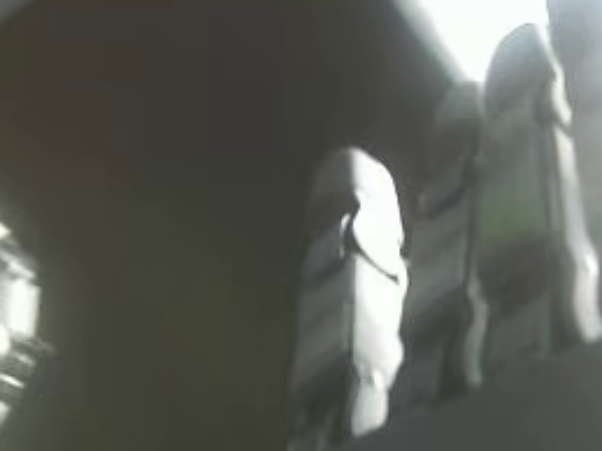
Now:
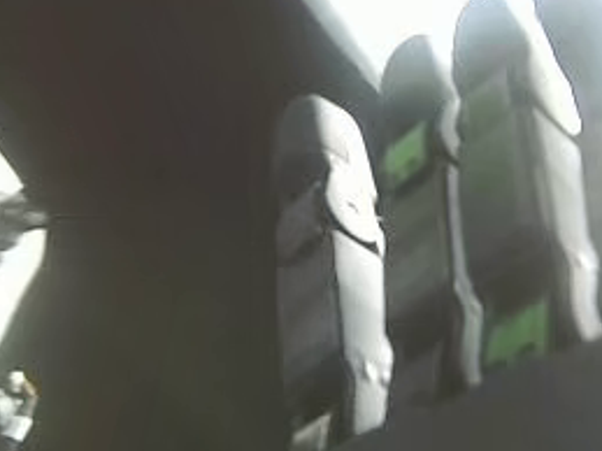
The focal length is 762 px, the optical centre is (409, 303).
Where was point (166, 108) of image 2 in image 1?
[239, 99]
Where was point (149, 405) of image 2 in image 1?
[212, 410]
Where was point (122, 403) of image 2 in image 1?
[184, 406]
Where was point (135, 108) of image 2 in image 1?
[208, 98]
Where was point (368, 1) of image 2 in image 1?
out of view
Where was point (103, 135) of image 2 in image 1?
[174, 127]
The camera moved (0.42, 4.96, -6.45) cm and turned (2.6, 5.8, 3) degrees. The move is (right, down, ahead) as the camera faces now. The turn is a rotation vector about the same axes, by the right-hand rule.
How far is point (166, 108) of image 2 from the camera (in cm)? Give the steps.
In image 1: (239, 99)
Lens distortion: small
Corrected for the turn = (239, 99) rotated by (-2.6, -5.8, -3) degrees = (148, 142)
Parallax in y = 142 − 108 = 34 px
Pixels from centre = 142 − 303 = -161 px
Depth = (focal length × move down − pixels from centre × move ahead) / parallax = (762 × 4.96 − (-161) × (-6.45)) / 34 = (3779.52 − 1038.45) / 34 = 2741.07 / 34 = 80.6 cm
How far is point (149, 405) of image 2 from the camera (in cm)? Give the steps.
In image 1: (212, 410)
Lens distortion: small
Corrected for the turn = (212, 410) rotated by (-2.6, -5.8, -3) degrees = (132, 462)
Parallax in y = 462 − 405 = 57 px
Pixels from centre = 462 − 303 = 159 px
Depth = (focal length × move down − pixels from centre × move ahead) / parallax = (762 × 4.96 − 159 × (-6.45)) / 57 = (3779.52 − (-1025.55)) / 57 = 4805.07 / 57 = 84.3 cm
